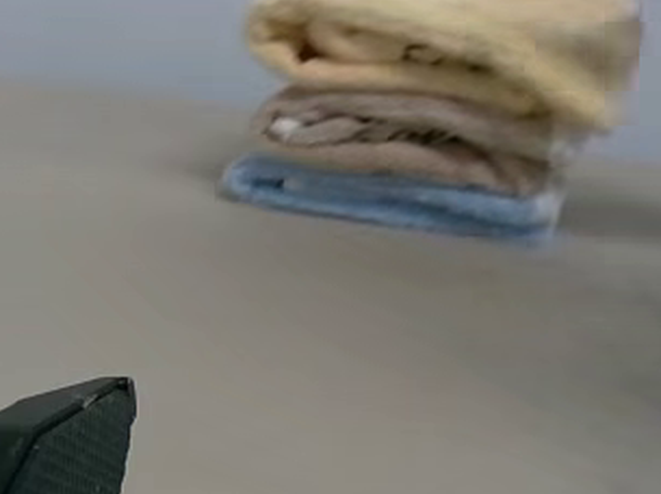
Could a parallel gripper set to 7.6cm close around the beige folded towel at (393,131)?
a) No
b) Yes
b
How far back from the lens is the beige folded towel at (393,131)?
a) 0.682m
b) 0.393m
b
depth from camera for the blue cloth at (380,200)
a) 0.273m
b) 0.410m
b
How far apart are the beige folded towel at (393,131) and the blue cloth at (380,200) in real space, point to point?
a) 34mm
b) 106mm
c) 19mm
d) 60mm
a
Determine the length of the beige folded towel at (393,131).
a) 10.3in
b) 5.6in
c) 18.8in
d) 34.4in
b
